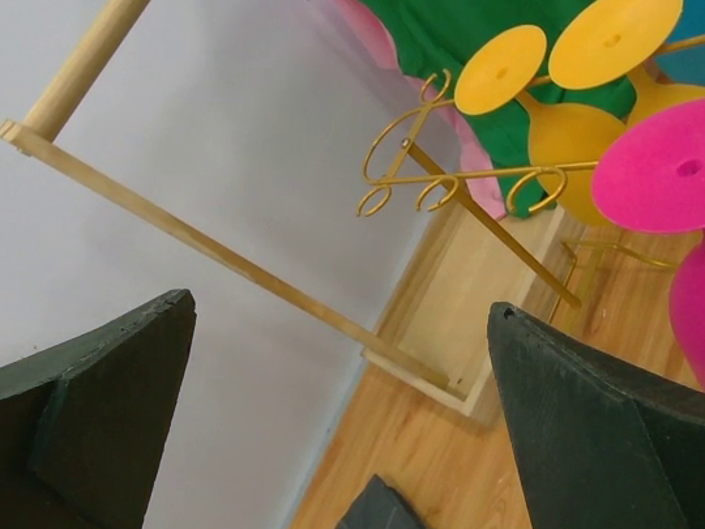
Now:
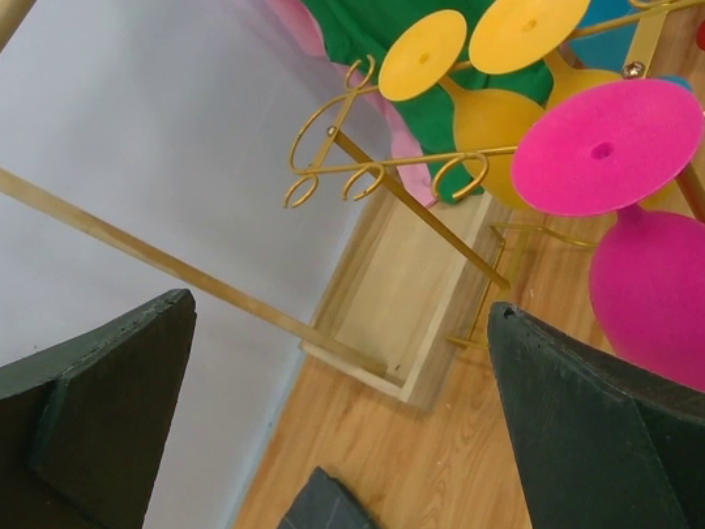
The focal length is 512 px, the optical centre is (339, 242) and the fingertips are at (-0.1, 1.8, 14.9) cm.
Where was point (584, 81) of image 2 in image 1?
[671, 97]
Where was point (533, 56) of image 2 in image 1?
[616, 72]
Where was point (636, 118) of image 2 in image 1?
out of view
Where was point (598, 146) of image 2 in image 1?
[685, 163]
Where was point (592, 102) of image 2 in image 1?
[679, 118]
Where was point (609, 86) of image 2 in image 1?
[698, 102]
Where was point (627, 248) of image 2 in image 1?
out of view
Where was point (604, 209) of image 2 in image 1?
[689, 227]
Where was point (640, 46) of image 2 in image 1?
out of view
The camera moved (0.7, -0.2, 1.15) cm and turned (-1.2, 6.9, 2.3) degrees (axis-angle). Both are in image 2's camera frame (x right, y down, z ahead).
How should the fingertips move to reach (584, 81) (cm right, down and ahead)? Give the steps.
In image 1: (671, 97)
Lens distortion: small
Corrected for the turn = (671, 97) rotated by (1.2, -6.9, -2.3) degrees = (585, 84)
Shift in y = 84 - 81 = 3 px, too small to triangulate
Estimated depth ≈ 32.0 cm
Right of the camera ≈ 15.5 cm
Down from the camera ≈ -10.2 cm
Offset = (right, down, depth) - fingertips = (15.5, -10.2, 32.0) - (-0.1, 1.8, 14.9) = (15.6, -12.0, 17.1) cm
Between the fingers? no
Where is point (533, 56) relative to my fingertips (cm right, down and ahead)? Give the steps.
In image 1: (616, 72)
Lens distortion: small
Corrected for the turn = (616, 72) rotated by (1.2, -6.9, -2.3) degrees = (536, 60)
Shift in y = 60 - 56 = 4 px, too small to triangulate
Estimated depth ≈ 27.7 cm
Right of the camera = (x - centre x) · depth / focal length = (533 - 339) · 27.7 / 512 = 10.5 cm
Down from the camera = (y - centre y) · depth / focal length = (56 - 242) · 27.7 / 512 = -10.1 cm
Offset = (right, down, depth) - fingertips = (10.5, -10.1, 27.7) - (-0.1, 1.8, 14.9) = (10.6, -11.9, 12.8) cm
Between the fingers? no
